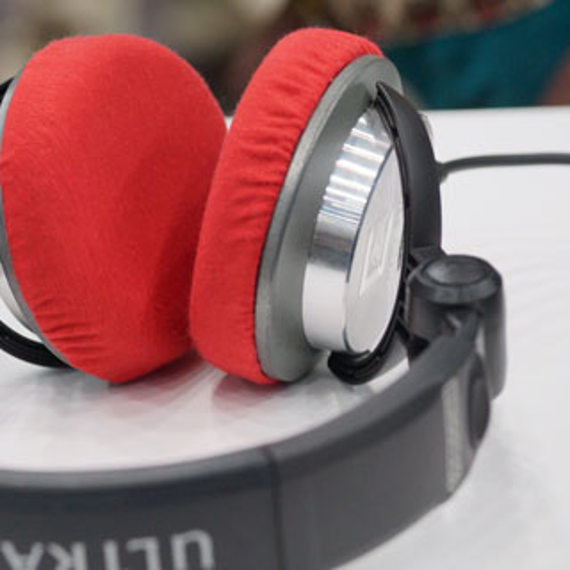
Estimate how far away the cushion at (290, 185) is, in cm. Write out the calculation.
Endpoints: (338, 30), (233, 375)
Actual size ≈ 9.8 cm
Apparent size = √((338 − 233)² + (375 − 30)²) = 361 px
Focal length ≈ 2840 px
Depth = focal length × actual size ÷ apparent size = 2840 × 9.8 ÷ 361 = 77.1 cm
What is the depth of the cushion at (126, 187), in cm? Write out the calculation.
Endpoints: (128, 34), (74, 369)
Actual size ≈ 9.5 cm
Apparent size = √((128 − 74)² + (369 − 34)²) = 339 px
Depth = focal length × actual size ÷ apparent size = 2840 × 9.5 ÷ 339 = 79.6 cm
